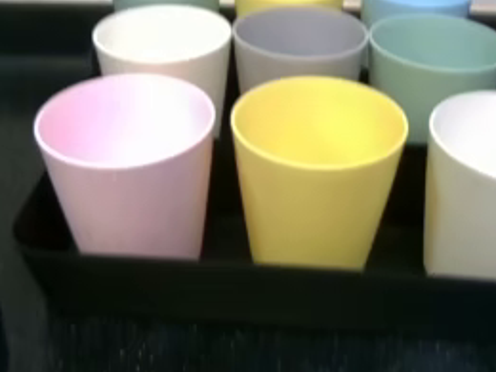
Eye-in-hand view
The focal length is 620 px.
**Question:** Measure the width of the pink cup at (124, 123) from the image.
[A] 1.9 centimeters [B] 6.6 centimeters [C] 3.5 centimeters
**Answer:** [B]

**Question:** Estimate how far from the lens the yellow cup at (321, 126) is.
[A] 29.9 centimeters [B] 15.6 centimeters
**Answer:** [A]

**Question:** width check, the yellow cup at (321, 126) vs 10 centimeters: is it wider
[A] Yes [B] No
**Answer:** [B]

